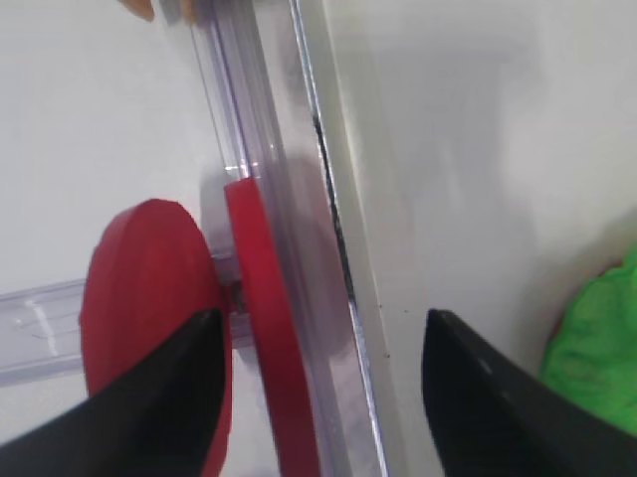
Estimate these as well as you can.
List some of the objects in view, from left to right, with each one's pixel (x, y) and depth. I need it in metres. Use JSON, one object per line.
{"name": "red plastic disc", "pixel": [151, 269], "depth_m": 0.119}
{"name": "red plastic disc", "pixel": [278, 348], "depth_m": 0.099}
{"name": "green object", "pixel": [591, 362], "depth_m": 0.162}

